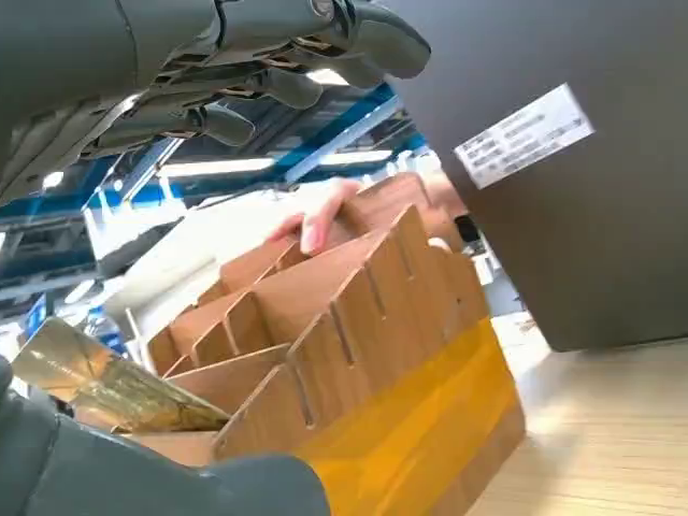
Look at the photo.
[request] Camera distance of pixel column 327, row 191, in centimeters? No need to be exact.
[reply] Around 27 centimeters.
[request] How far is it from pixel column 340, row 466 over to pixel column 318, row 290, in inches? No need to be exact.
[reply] Approximately 4 inches.
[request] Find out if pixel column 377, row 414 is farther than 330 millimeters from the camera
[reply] Nope.
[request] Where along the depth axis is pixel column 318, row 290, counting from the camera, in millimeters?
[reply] Approximately 230 millimeters.
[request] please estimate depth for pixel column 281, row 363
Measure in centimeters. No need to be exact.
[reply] Roughly 14 centimeters.
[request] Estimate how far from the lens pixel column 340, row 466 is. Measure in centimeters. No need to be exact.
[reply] That's 14 centimeters.
